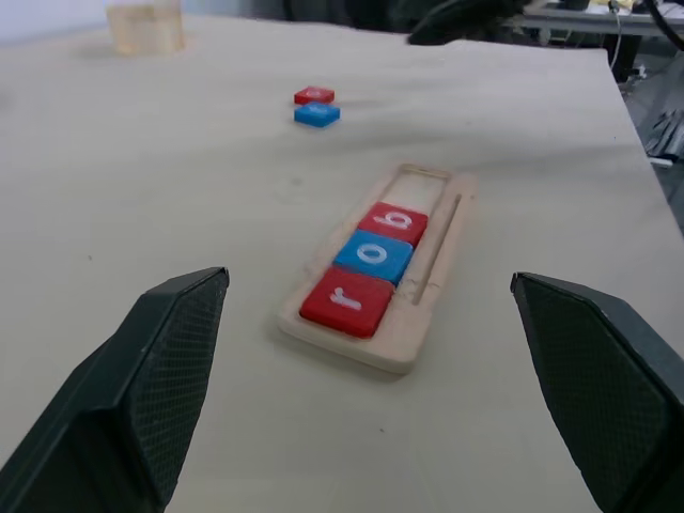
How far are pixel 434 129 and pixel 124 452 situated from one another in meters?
0.368

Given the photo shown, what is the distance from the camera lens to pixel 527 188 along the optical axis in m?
0.296

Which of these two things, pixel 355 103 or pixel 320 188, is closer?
pixel 320 188

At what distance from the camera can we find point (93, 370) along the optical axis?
61 millimetres

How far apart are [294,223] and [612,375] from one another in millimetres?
199

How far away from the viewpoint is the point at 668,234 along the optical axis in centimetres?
25.7

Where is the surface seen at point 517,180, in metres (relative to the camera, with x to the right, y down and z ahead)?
(0.129, -0.058, 0.307)

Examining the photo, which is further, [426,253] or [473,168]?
[473,168]

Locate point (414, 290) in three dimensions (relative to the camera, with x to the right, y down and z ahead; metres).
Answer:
(0.034, 0.015, 0.200)

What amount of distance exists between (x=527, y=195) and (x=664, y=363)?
0.815 feet

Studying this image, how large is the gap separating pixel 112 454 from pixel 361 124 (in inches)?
14.35

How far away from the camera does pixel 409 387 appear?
0.161 metres

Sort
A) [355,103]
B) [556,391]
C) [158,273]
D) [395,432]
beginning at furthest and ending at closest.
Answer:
[355,103] > [158,273] > [395,432] > [556,391]

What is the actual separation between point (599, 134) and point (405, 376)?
0.354m

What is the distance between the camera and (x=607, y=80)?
0.536 metres

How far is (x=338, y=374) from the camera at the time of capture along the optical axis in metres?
0.165

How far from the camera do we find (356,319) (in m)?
0.176

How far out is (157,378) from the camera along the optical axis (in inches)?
2.60

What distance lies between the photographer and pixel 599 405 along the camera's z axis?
0.230 ft

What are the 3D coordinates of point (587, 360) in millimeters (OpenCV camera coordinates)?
(43, 18, 73)

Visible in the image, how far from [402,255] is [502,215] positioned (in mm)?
93

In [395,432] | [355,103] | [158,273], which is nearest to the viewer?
[395,432]

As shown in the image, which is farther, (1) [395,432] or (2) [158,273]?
(2) [158,273]
